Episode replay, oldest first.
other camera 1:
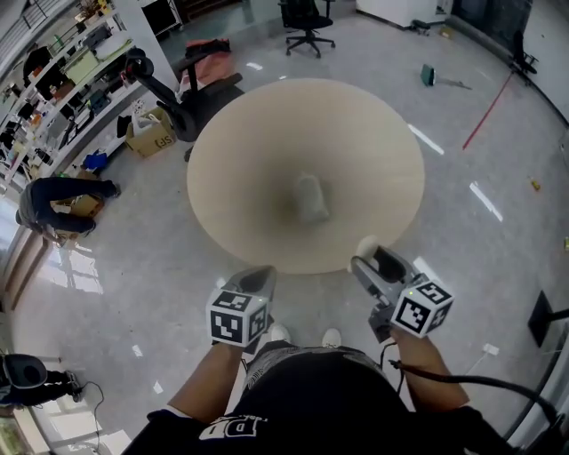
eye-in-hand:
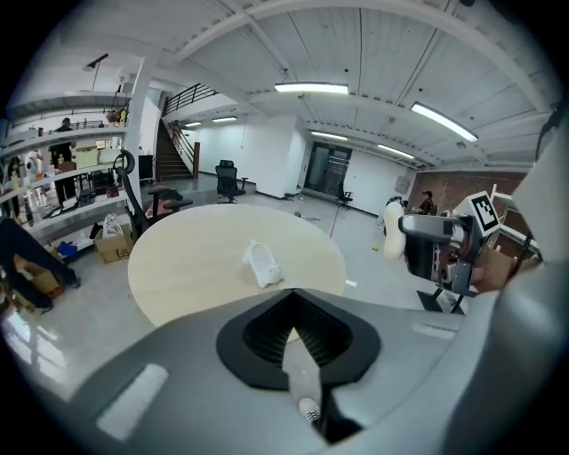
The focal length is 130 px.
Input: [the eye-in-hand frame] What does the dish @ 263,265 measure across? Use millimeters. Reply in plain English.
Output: It measures about 76 millimetres.
